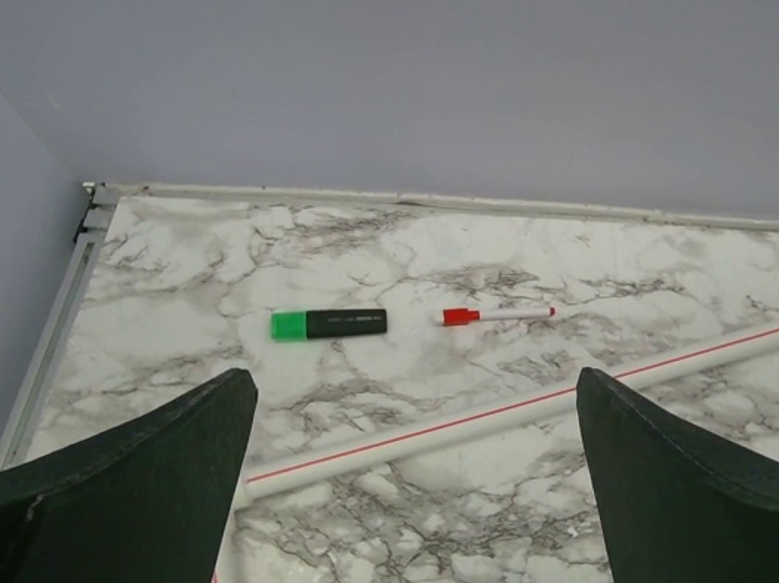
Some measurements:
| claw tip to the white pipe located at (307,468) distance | 359 millimetres. |
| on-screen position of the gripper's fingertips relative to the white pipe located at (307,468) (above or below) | Above. |
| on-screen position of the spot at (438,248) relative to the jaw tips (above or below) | Above. |
